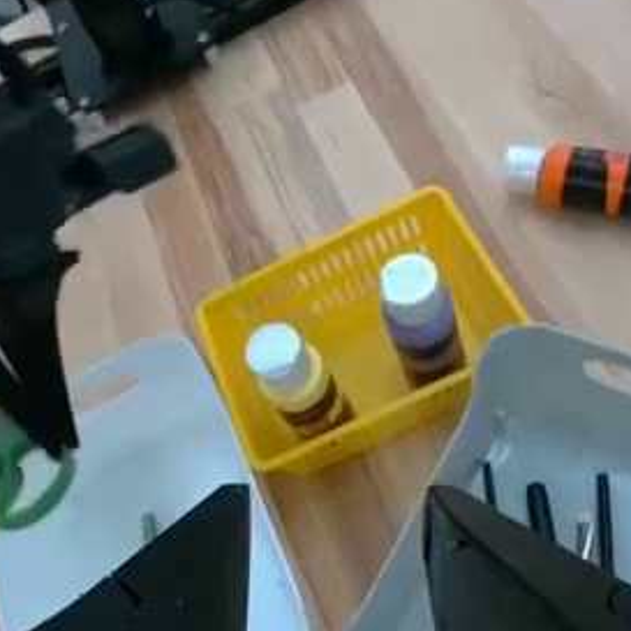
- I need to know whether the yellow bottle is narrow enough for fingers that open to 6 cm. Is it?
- Yes.
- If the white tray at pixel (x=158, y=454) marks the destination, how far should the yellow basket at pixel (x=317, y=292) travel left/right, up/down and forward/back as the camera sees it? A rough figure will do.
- Left: 10 cm, then down: 10 cm, then forward: 1 cm.
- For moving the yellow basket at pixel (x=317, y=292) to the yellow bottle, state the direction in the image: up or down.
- Down.
